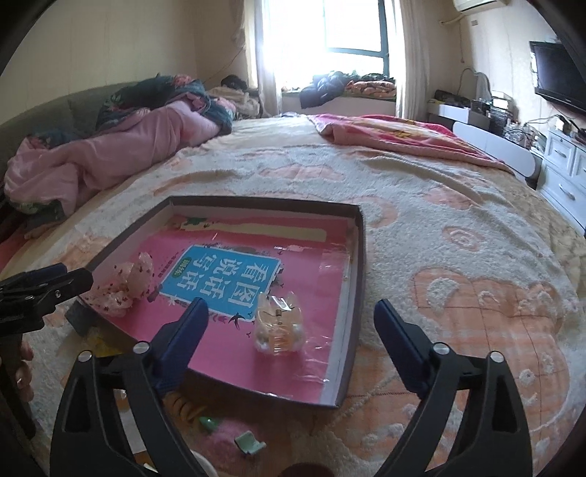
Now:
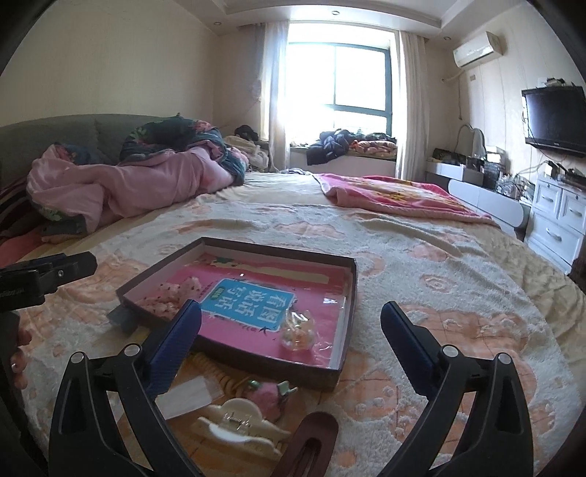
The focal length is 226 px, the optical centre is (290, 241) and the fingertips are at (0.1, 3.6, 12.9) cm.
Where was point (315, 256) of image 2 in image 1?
[309, 205]
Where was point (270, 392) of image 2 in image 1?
[229, 442]
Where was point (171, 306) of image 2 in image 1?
[117, 299]
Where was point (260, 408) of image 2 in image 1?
[216, 463]
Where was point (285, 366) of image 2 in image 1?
[252, 397]
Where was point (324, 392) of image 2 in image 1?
[319, 417]
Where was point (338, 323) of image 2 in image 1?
[340, 302]
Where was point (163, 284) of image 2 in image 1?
[117, 265]
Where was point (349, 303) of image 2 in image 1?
[355, 272]
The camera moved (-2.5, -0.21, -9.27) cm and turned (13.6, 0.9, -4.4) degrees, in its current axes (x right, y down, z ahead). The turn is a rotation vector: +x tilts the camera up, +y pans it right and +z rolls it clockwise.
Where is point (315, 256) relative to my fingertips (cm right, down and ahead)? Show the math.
Match in image 1: (309, 205)
Lens distortion: small
With the camera's turn undone = (309, 205) rotated by (-13.6, -0.9, 4.4) degrees = (306, 260)
Parallax in x = 306 - 315 = -9 px, too small to triangulate
Estimated depth ~ 37.7 cm
Right of the camera = (x - centre x) * depth / focal length = (315 - 290) * 37.7 / 226 = 4.2 cm
Down from the camera = (y - centre y) * depth / focal length = (256 - 241) * 37.7 / 226 = 2.5 cm
Offset = (right, down, depth) - fingertips = (4.2, 2.5, 37.7) - (0.1, 3.6, 12.9) = (4.1, -1.1, 24.8) cm
Between the fingers? no
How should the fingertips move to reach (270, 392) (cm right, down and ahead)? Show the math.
Match in image 1: (229, 442)
Lens distortion: too large to triangulate
Estimated depth ~ 14.3 cm
Right of the camera ~ -1.5 cm
Down from the camera ~ 11.5 cm
Offset = (right, down, depth) - fingertips = (-1.5, 11.5, 14.3) - (0.1, 3.6, 12.9) = (-1.6, 7.9, 1.4) cm
Between the fingers? no
